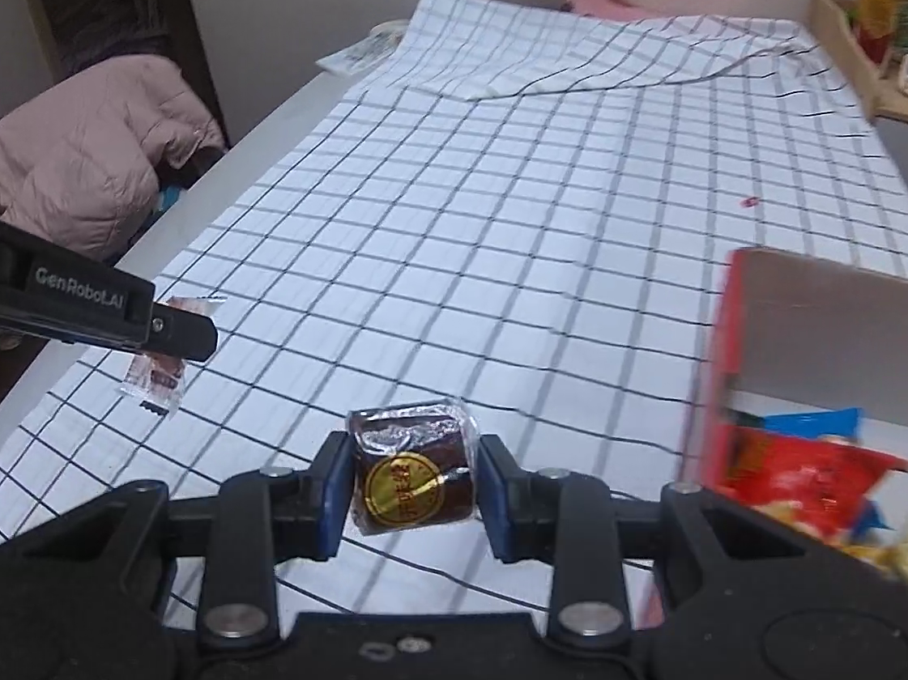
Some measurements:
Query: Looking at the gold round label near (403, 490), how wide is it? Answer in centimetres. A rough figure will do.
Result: Close to 2 centimetres.
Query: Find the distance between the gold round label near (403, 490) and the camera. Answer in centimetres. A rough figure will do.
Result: 13 centimetres.
